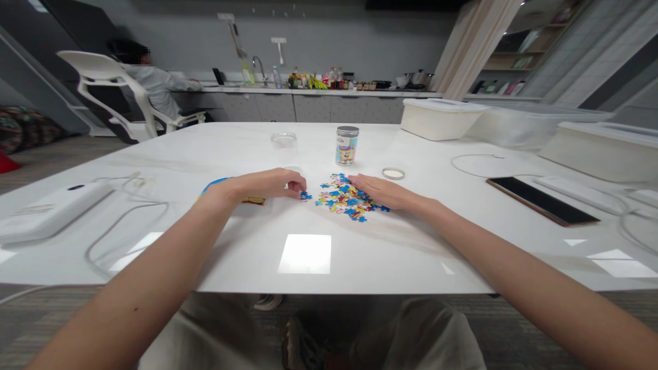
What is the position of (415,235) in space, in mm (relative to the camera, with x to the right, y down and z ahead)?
(137, 105, 265)

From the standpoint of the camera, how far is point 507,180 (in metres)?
0.39

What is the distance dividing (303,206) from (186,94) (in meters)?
2.37

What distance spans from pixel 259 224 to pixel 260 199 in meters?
0.06

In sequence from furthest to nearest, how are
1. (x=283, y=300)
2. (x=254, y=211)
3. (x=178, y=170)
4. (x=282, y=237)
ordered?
(x=283, y=300)
(x=178, y=170)
(x=254, y=211)
(x=282, y=237)

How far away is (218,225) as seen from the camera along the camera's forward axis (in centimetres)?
22.0

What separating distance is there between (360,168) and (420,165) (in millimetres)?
171

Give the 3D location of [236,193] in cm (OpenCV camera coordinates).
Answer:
(-12.6, 1.6, 23.6)

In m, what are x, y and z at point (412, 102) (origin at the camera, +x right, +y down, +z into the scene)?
(0.342, -0.448, 0.675)

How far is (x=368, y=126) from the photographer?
31.54 inches

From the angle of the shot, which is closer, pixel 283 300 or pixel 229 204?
pixel 229 204

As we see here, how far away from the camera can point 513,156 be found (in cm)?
52.4

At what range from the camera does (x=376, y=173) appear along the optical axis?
42.3cm

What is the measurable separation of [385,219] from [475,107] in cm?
60.9

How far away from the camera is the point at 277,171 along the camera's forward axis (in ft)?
0.96

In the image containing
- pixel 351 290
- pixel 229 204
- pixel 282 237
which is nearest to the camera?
pixel 351 290

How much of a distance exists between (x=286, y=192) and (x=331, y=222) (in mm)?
107

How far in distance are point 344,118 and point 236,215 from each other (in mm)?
2023

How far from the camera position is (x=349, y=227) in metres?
0.28

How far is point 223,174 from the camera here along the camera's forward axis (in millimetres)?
422

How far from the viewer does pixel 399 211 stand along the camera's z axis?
1.028 feet
